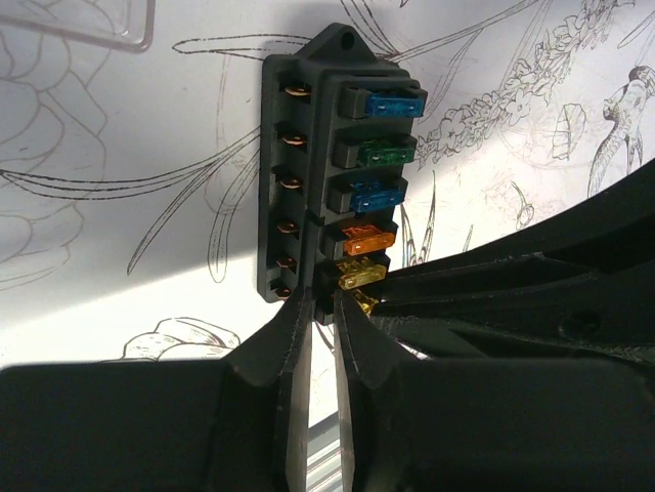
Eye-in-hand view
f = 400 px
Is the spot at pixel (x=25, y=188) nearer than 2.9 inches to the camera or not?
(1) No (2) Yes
1
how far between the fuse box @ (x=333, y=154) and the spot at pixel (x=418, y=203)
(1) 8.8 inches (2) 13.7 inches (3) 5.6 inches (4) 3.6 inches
4
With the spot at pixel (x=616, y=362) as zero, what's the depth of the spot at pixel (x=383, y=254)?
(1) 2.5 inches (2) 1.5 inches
1
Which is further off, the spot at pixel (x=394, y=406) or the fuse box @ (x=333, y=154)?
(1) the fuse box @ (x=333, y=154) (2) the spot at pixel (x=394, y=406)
1
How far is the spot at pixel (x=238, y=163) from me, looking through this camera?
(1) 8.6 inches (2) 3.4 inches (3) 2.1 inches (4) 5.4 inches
4
